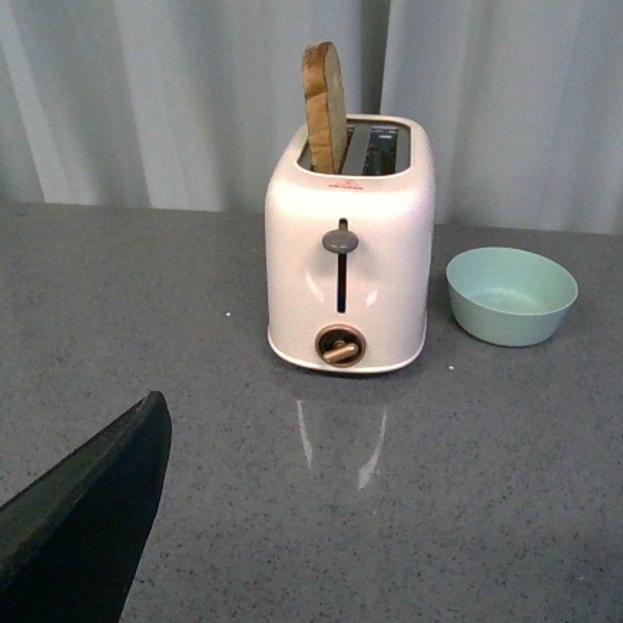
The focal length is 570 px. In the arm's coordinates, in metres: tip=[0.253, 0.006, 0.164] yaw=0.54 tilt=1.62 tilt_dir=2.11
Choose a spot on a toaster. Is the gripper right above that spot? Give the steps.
Toaster: pixel (350, 231)
Where the gripper would land: below the image
Gap right in the image ≈ 0.002 m
Gap up in the image ≈ 0.287 m
Image right, in the arm's axes = (cos(yaw), sin(yaw)) = (cos(0.54), sin(0.54)) = (0.858, 0.514)
Image up, in the arm's axes = (-sin(yaw), cos(yaw)) = (-0.514, 0.858)
Move = gap right * image right + gap up * image up = 0.002 * (0.858, 0.514) + 0.287 * (-0.514, 0.858) = (-0.146, 0.247) m
New position = tip + move = (0.253, 0.006) + (-0.146, 0.247) = (0.107, 0.253) m
Length of the move = sqrt((-0.146)^2 + 0.247^2) = 0.287 m
Lined up (within 0.02 m)? 0.287 >= 0.02, so no
